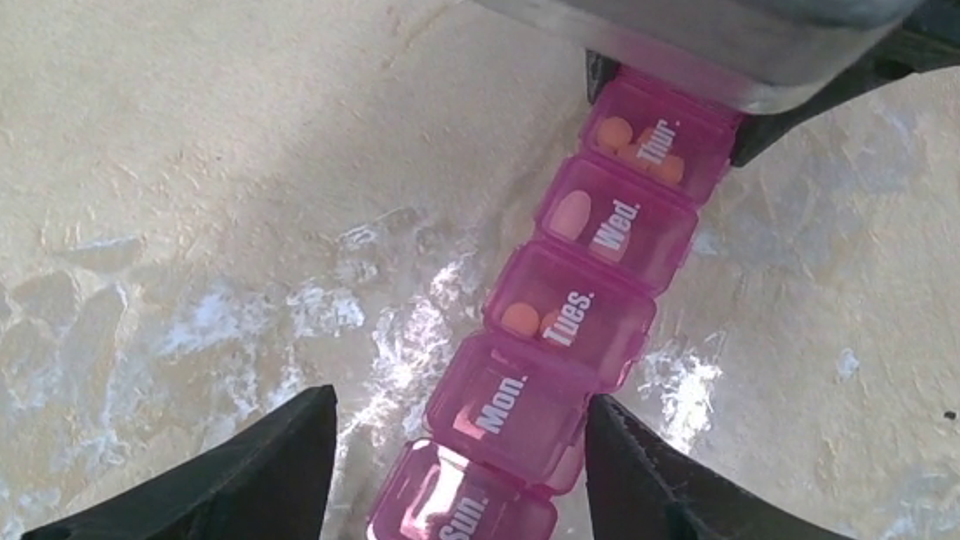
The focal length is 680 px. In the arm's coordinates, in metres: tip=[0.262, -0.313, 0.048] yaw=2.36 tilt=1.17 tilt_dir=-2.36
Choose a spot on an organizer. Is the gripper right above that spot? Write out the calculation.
Organizer: at (462, 513)
Going straight down, the gripper lands at: (459, 424)
Offset right in the picture ≈ 0.001 m
Offset up in the picture ≈ -0.021 m
Picture right, in the arm's axes = (cos(yaw), sin(yaw)) = (cos(2.36), sin(2.36)) = (-0.710, 0.704)
Picture up, in the arm's axes = (-sin(yaw), cos(yaw)) = (-0.704, -0.710)
Move = offset right × picture right + offset up × picture up = 0.001 × (-0.710, 0.704) + (-0.021) × (-0.704, -0.710) = (0.014, 0.016) m
Goal = tip + move = (0.262, -0.313) + (0.014, 0.016) = (0.276, -0.297) m
Length of the move = √(0.014² + 0.016²) = 0.021 m
Lined up (within 0.02 m)? 0.021 ≥ 0.02, so no
